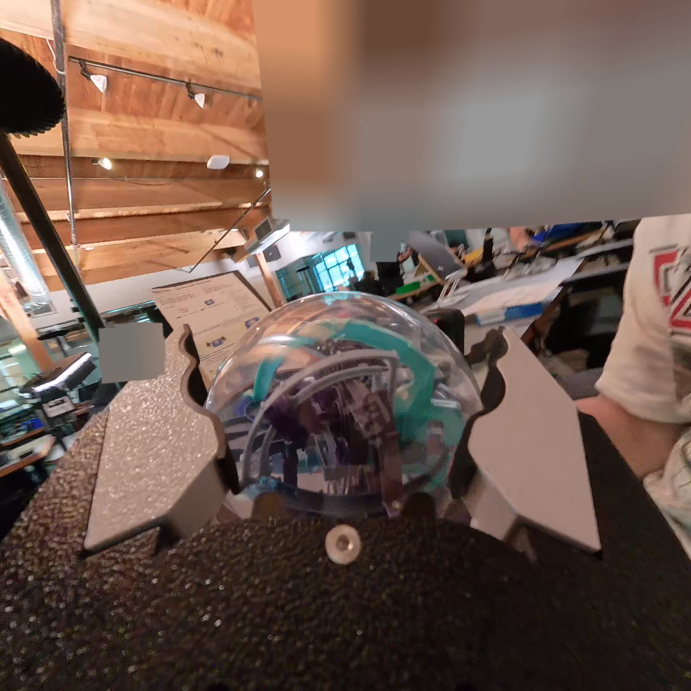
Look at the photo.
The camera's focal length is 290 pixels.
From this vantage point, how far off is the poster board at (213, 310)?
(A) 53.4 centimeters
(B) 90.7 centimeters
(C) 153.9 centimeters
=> B
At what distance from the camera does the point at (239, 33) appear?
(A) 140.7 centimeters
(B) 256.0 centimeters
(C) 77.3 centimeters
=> B
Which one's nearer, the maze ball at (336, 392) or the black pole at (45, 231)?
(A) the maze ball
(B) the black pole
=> A
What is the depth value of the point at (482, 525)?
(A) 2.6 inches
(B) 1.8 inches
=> A
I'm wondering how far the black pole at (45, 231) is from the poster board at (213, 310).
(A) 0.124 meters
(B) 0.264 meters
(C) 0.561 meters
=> C
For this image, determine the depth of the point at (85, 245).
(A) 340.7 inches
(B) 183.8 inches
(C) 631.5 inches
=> B
